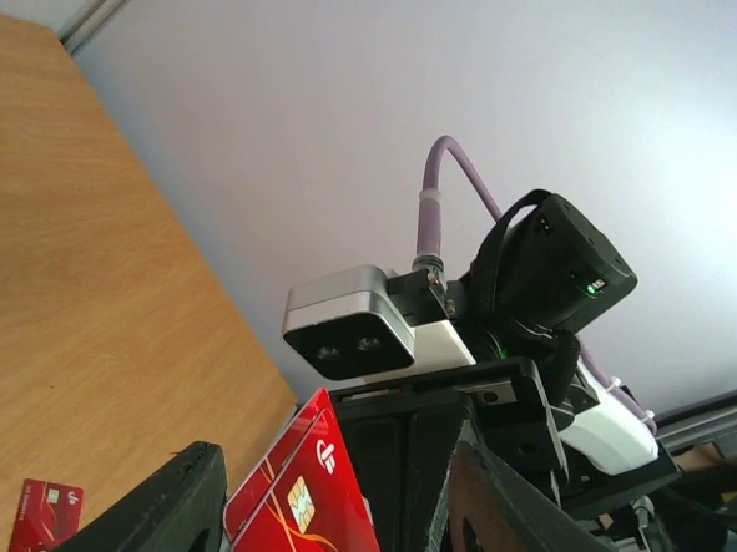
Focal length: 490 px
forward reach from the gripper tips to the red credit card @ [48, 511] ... 212 mm
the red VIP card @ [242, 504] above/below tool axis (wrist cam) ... down 9 mm
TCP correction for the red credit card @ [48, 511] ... left 245 mm; down 270 mm
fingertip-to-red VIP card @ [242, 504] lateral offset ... left 19 mm
